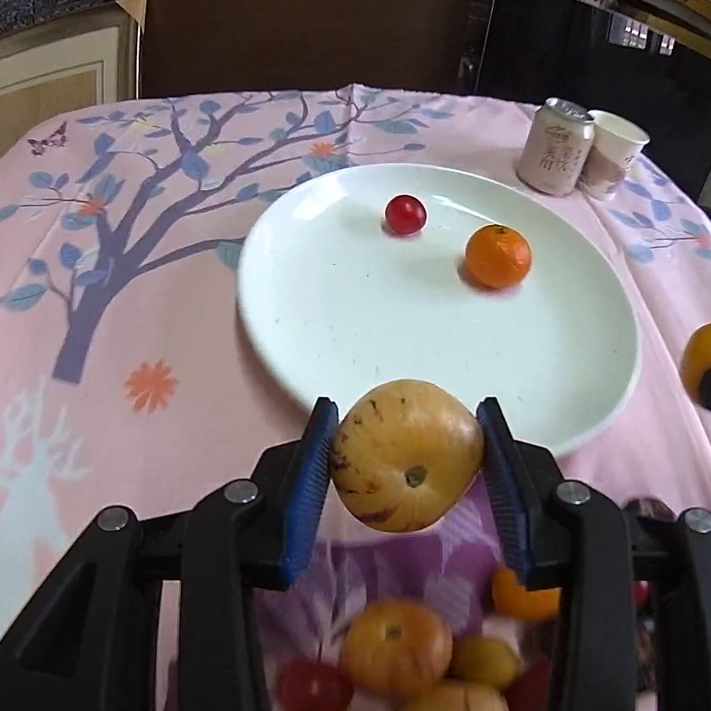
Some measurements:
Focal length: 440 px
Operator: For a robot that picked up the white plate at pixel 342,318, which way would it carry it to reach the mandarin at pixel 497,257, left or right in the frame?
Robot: right
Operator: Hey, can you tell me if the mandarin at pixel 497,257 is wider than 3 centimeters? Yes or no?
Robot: Yes.
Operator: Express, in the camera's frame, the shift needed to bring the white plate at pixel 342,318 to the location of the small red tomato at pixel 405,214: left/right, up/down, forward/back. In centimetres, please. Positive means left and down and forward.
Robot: (-3.8, -7.4, 5.4)
